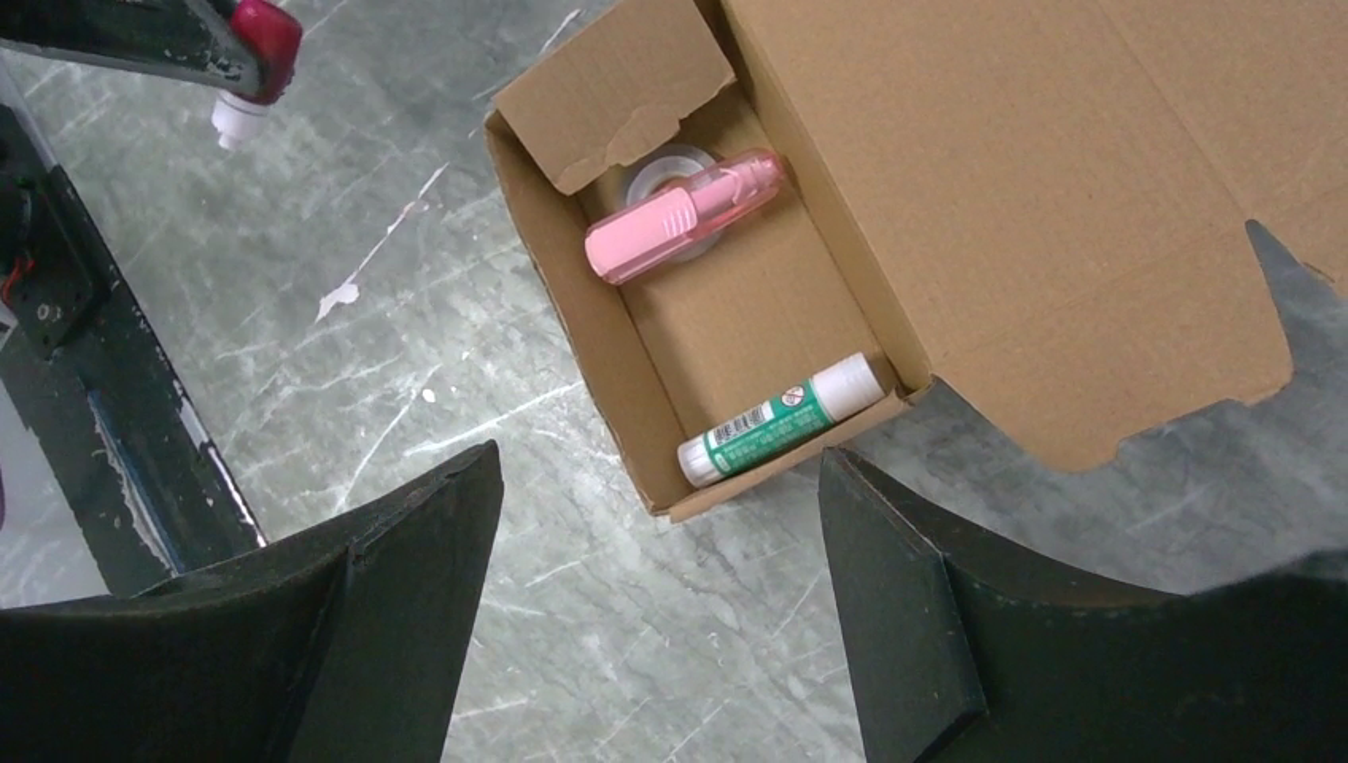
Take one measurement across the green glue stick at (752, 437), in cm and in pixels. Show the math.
Physical size ≈ 8.0 cm
Edges: (686, 473), (873, 374)
Size in pixels = √((873 - 686)² + (473 - 374)²) = 212 px
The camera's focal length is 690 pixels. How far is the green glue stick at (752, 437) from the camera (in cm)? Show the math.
Distance from the camera = focal length × physical size / size in pixels = 690 × 8.0 / 212 = 26.0 cm
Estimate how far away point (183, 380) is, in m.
0.411
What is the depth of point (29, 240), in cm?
45.4
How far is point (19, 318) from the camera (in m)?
0.460
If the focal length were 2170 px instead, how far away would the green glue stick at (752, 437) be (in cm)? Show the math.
Distance from the camera = focal length × physical size / size in pixels = 2170 × 8.0 / 212 = 81.9 cm
